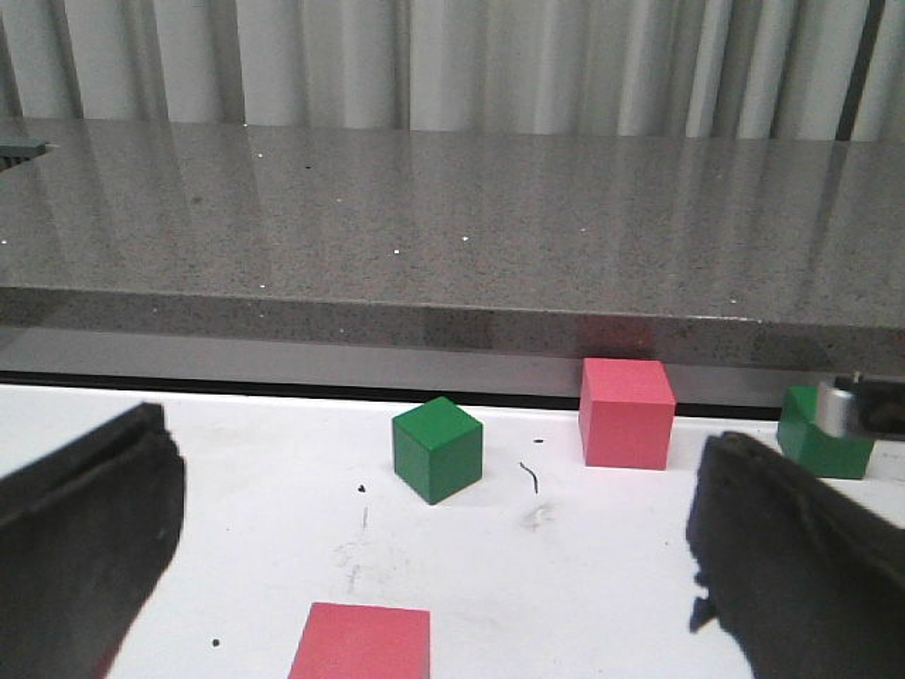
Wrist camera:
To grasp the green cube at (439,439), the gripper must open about 6.3 cm.
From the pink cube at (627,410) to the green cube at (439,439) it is 13.7 cm.
